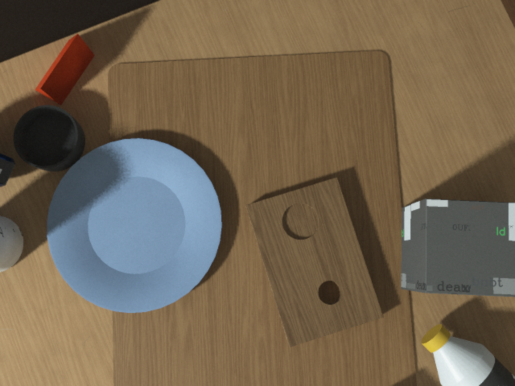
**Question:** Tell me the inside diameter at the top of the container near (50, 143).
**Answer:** about 7 cm

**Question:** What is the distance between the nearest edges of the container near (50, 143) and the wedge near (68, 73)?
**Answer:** about 1 cm

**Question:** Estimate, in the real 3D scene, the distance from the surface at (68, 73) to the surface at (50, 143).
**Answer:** about 9 cm

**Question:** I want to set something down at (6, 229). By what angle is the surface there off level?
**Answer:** about 90 degrees

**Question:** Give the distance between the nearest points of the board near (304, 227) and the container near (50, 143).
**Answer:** about 20 cm

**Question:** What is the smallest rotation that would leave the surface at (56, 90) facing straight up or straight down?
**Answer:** about 90 degrees

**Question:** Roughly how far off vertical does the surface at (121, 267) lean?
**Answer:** about 89 degrees

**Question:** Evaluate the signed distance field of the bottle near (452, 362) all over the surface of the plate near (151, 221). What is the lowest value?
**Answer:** about 25 cm

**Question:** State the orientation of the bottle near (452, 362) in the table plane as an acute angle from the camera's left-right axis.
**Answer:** about 46 degrees

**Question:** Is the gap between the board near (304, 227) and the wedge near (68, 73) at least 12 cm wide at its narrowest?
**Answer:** yes

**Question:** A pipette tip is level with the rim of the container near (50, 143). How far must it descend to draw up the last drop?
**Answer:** about 3 cm

